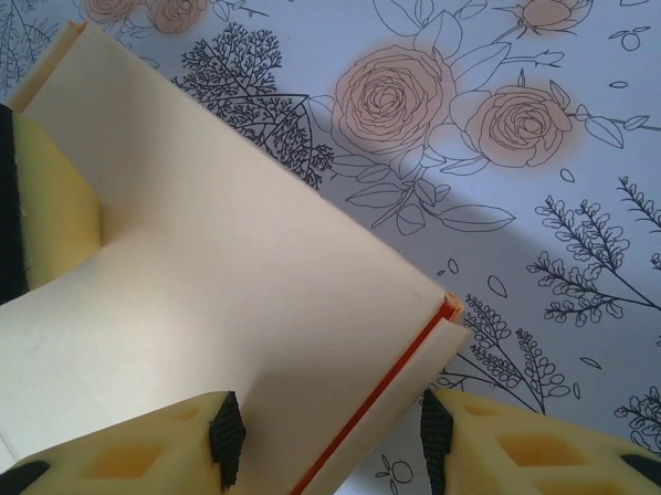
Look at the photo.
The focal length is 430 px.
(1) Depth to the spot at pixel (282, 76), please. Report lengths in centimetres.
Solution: The depth is 15.7 centimetres.
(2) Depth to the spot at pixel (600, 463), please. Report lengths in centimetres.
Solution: The depth is 6.1 centimetres.
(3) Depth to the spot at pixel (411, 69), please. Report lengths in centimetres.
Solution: The depth is 14.2 centimetres.
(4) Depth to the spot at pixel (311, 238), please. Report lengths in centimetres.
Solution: The depth is 9.8 centimetres.
